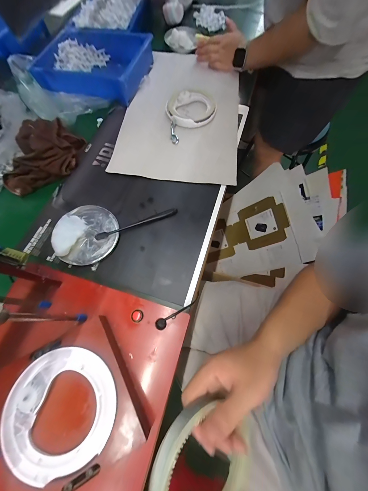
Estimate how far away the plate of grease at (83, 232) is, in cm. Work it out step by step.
Opposite edges: (51, 236), (119, 236)
True size parallel to the image plane ~ 14.1 cm
Apparent size = 119 - 51 = 68 px
Focal length ~ 190 px
Depth = focal length * true size / apparent size = 190 * 14.1 / 68 = 39.4 cm
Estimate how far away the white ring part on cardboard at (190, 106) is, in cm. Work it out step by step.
Opposite edges: (165, 109), (216, 109)
True size parallel to the image plane ~ 13.6 cm
Apparent size = 216 - 165 = 51 px
Depth = focal length * true size / apparent size = 190 * 13.6 / 51 = 50.7 cm
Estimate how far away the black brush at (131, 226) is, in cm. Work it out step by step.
Opposite edges: (94, 238), (177, 210)
True size parallel to the image plane ~ 18.4 cm
Apparent size = sqrt((177 - 94)**2 + (238 - 210)**2) = 88 px
Depth = focal length * true size / apparent size = 190 * 18.4 / 88 = 39.7 cm
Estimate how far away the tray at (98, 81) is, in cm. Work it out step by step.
Opposite edges: (36, 58), (149, 71)
True size parallel to the image plane ~ 32.0 cm
Apparent size = sqrt((149 - 36)**2 + (71 - 58)**2) = 114 px
Depth = focal length * true size / apparent size = 190 * 32.0 / 114 = 53.3 cm
